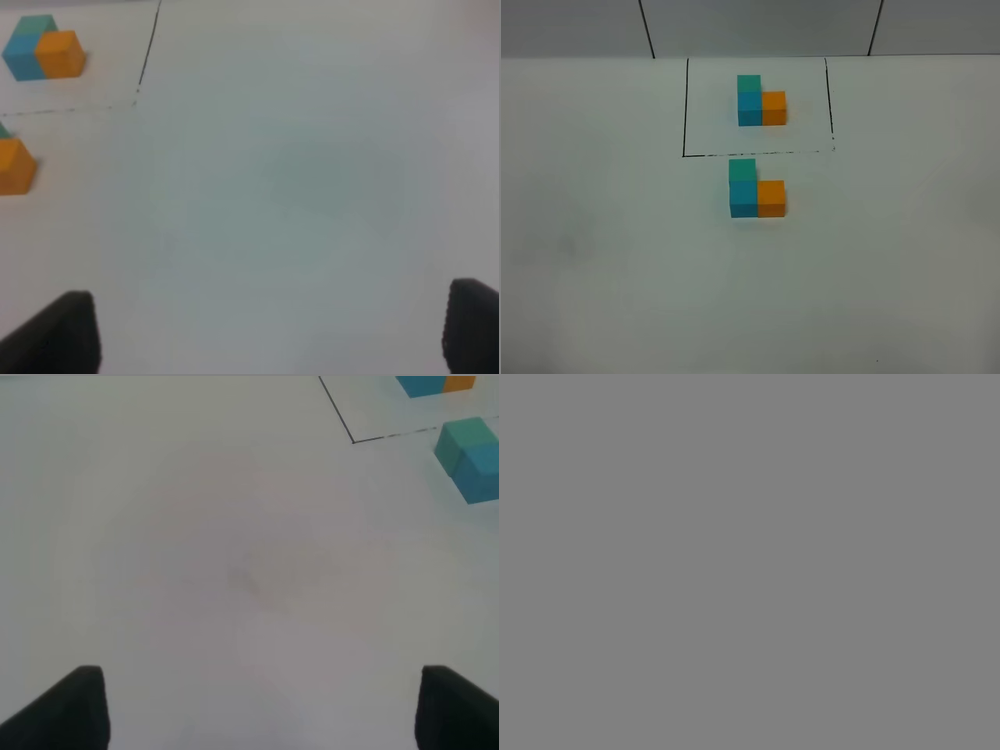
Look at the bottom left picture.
Q1. For this image, is the camera closer to the scattered blocks at x=472, y=459 or not, when compared with point x=319, y=686?
A1. no

Q2. Does point x=352, y=594 appear deeper in the image than point x=74, y=687?
A2. yes

Q3. Depth reading at point x=65, y=440?
A3. 21.2 inches

